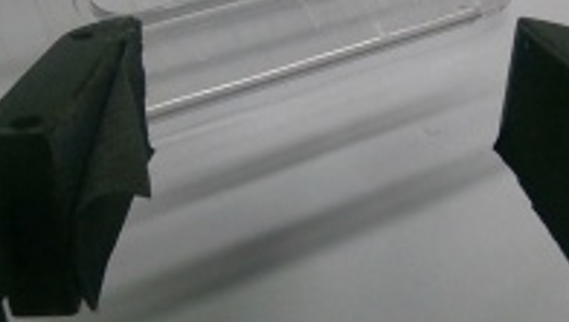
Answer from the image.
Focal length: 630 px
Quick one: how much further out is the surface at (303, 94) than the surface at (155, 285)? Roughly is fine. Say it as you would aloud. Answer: twenty-five millimetres
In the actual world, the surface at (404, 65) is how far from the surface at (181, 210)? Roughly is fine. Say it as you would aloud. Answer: sixty-nine millimetres
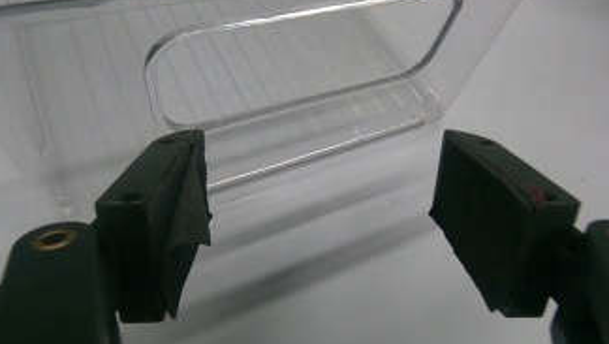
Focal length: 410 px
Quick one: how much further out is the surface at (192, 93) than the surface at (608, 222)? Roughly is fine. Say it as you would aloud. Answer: eighty-seven millimetres
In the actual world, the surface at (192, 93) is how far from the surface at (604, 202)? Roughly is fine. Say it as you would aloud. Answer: one hundred seventy-five millimetres
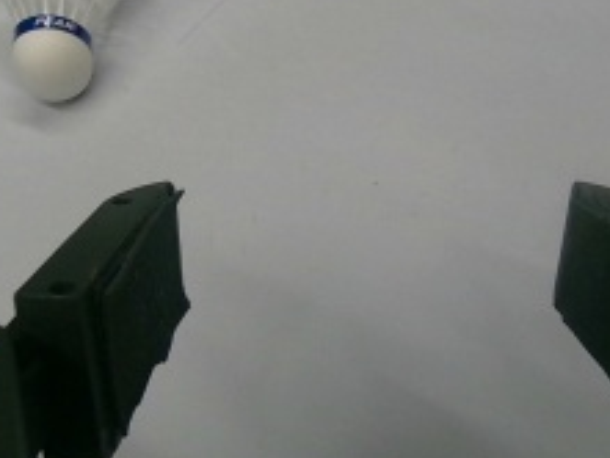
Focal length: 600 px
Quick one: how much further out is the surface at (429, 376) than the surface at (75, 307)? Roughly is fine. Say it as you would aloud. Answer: sixty-seven millimetres
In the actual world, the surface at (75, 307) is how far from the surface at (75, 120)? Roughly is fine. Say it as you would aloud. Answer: one hundred fifty-five millimetres
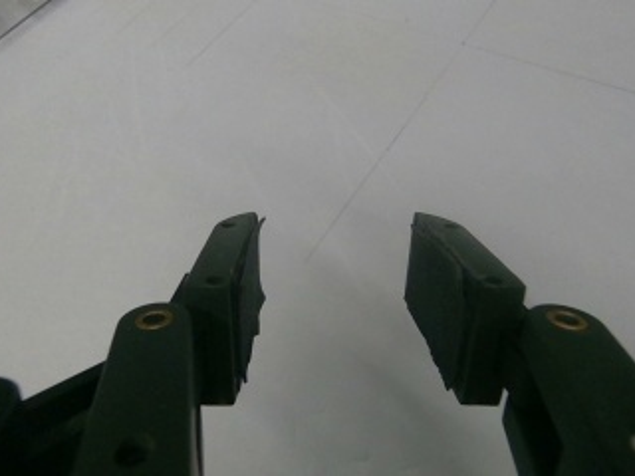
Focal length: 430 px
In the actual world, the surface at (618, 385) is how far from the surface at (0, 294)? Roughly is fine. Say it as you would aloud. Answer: two hundred three millimetres
